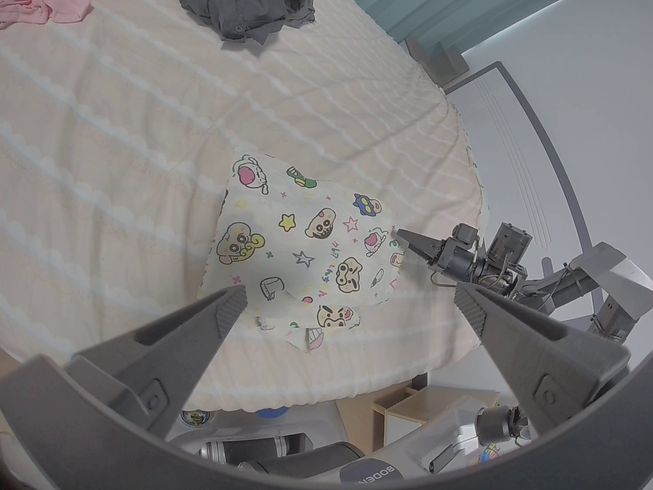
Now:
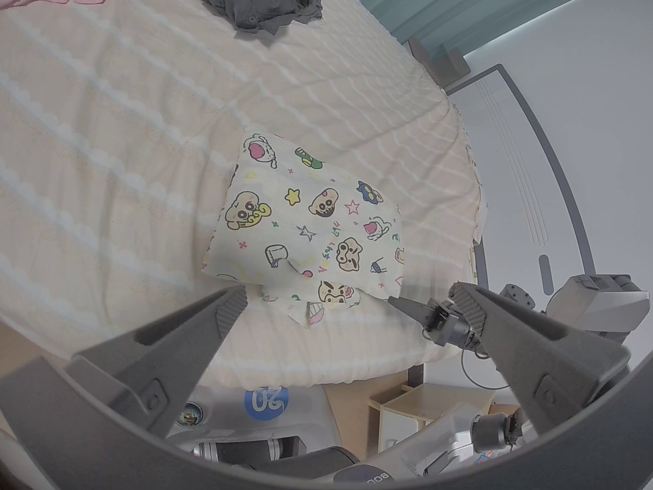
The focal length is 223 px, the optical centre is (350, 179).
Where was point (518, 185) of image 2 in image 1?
[519, 186]
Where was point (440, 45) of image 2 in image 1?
[438, 43]
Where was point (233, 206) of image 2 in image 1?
[225, 239]
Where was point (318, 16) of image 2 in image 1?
[311, 19]
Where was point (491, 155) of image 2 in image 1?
[491, 155]
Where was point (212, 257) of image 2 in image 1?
[206, 291]
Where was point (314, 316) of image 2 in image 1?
[314, 341]
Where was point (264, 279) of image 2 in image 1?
[260, 311]
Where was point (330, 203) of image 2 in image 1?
[327, 223]
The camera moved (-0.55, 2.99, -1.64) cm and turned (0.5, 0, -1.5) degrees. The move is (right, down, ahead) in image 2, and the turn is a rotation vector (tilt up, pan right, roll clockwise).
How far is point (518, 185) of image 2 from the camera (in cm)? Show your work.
Match in image 1: (519, 186)
Lens distortion: too large to triangulate
Depth by eye ≈ 86.8 cm
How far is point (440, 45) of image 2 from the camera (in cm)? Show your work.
Match in image 1: (438, 43)
Lens distortion: too large to triangulate
Depth by eye ≈ 149.9 cm
